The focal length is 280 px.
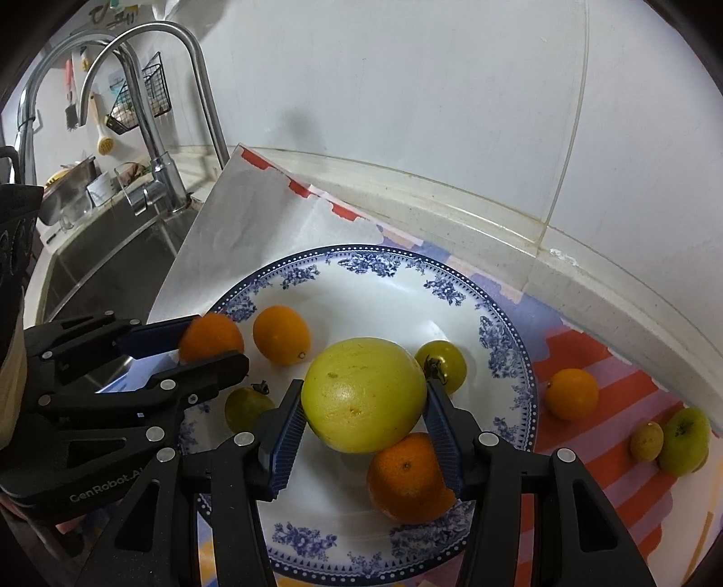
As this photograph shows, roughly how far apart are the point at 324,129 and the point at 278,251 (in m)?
0.122

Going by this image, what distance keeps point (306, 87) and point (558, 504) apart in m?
0.306

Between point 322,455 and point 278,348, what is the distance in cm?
6.3

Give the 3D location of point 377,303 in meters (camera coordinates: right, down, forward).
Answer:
(0.008, -0.005, 0.190)

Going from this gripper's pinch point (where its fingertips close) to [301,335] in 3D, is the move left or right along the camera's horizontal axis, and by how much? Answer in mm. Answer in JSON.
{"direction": "left", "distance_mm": 37}

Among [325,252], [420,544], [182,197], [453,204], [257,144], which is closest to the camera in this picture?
[420,544]

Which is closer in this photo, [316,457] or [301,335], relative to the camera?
[316,457]

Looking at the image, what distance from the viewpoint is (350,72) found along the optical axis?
0.156 m

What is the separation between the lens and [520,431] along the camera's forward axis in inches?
4.71

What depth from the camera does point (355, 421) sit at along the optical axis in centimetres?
9.1

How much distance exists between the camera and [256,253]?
0.229 metres

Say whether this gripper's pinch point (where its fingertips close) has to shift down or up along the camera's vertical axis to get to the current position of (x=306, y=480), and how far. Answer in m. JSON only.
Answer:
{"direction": "down", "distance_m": 0.050}

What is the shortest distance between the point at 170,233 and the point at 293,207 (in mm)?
254

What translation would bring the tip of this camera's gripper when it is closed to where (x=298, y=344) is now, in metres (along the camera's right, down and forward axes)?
(-0.038, -0.018, 0.022)

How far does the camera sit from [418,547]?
89mm

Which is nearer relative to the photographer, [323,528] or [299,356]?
[323,528]

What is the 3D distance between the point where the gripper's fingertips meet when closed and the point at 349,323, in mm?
60

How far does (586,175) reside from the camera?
0.110 m

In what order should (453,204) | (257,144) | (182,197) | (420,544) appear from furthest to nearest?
(182,197) → (257,144) → (453,204) → (420,544)

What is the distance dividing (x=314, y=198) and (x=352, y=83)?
109 mm

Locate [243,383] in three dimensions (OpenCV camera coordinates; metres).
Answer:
(-0.074, 0.044, 0.155)

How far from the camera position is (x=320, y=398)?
0.313 ft

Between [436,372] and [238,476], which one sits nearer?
[238,476]

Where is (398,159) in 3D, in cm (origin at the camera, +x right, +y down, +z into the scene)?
(2.6, -11.9, 19.5)

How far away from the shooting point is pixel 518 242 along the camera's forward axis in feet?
0.544

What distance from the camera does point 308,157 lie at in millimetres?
250

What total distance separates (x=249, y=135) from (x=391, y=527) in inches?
16.05
